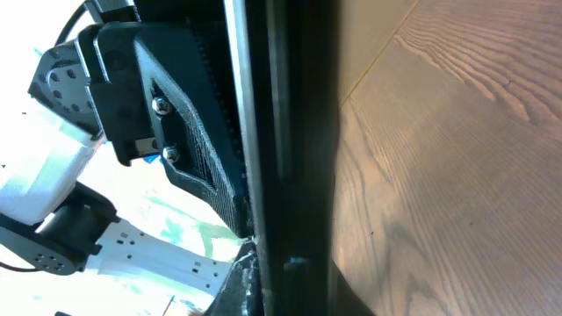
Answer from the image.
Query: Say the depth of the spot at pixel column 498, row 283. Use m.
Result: 0.263 m
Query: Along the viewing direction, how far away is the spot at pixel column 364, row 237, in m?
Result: 0.477 m
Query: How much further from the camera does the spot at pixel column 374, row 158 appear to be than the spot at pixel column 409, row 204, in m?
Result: 0.145 m
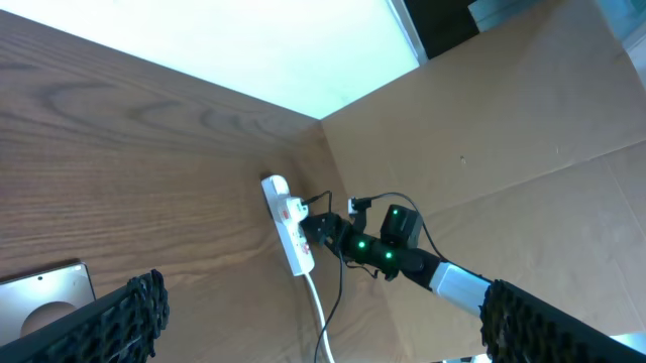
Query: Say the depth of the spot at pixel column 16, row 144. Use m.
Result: 0.320 m
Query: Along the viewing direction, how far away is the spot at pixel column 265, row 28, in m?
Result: 0.548 m
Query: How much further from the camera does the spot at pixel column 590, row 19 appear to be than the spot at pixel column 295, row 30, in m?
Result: 0.174 m
